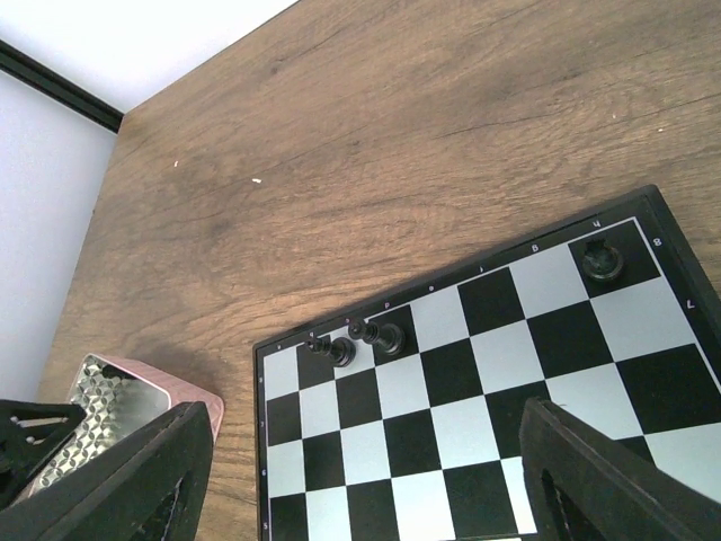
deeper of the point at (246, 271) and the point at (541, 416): the point at (246, 271)
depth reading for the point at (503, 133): 29.2 centimeters
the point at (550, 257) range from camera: 23.0 centimeters
